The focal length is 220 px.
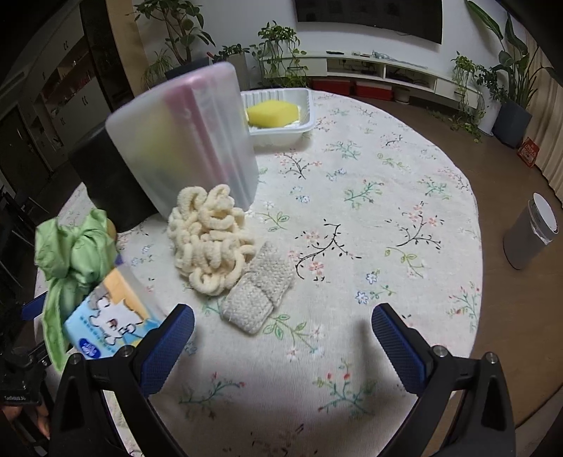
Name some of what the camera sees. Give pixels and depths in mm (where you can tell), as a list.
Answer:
- green cloth (70, 257)
- floral cloth (387, 211): 172 mm
- blue tissue pack (109, 323): 98 mm
- cream loopy yarn scrubber (208, 243): 127 mm
- white tray (299, 132): 214 mm
- grey bin (531, 232)

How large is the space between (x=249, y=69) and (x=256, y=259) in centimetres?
207.5

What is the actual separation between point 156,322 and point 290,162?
0.198 meters

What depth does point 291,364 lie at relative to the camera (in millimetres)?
115

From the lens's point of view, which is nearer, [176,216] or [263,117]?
[176,216]

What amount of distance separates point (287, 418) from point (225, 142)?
18.5 centimetres

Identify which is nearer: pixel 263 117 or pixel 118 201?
pixel 118 201

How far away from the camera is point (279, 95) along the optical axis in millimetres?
325

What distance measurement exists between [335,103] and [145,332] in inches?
16.74

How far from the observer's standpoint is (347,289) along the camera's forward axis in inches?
5.43

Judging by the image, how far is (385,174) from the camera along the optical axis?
19.9 cm

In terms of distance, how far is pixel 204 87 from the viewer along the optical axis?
0.342 ft

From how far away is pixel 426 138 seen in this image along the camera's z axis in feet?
3.523

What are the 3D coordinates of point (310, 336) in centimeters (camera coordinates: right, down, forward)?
(1.7, 5.7, 12.3)

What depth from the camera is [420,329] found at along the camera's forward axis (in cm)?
11.4

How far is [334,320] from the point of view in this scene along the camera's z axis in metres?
0.127

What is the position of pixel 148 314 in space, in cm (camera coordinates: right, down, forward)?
(-8.5, 4.4, 11.2)

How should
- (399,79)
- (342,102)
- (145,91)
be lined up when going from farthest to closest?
(145,91), (399,79), (342,102)
